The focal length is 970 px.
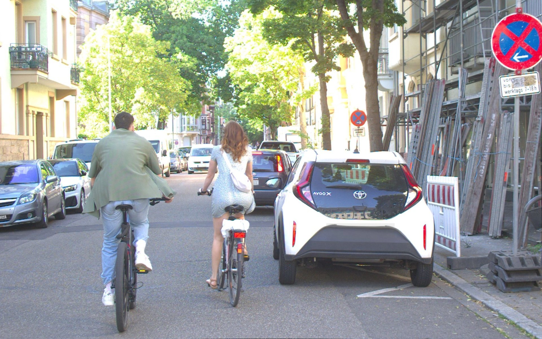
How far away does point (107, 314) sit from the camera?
826 centimetres

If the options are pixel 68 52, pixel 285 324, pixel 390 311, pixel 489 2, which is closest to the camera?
pixel 285 324

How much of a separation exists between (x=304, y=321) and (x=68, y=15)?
3404 cm

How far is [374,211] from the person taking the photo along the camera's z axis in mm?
10435

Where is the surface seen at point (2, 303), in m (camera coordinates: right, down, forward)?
(-2.81, 1.44, 10.18)

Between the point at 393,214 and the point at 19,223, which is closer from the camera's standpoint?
the point at 393,214

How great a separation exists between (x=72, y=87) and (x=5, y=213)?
24.5 meters

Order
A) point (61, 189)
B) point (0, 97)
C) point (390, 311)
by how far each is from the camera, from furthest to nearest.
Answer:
point (0, 97) > point (61, 189) > point (390, 311)

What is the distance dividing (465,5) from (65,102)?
82.7 feet

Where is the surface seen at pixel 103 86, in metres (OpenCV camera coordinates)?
(-11.95, -5.72, 69.83)

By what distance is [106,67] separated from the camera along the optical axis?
67703mm

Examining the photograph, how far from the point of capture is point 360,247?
1037cm

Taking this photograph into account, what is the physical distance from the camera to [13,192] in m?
19.4

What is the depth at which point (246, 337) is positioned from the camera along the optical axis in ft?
26.8

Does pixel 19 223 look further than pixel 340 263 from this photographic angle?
Yes

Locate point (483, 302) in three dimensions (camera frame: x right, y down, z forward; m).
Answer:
(2.18, 1.38, 9.87)

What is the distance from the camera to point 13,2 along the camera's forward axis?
35.6m

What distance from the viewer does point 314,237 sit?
410 inches

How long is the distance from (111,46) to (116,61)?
3.51ft

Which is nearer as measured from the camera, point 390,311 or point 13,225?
point 390,311

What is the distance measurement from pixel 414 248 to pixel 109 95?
192 ft

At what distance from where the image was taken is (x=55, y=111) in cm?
4233

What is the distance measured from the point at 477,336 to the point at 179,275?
483cm
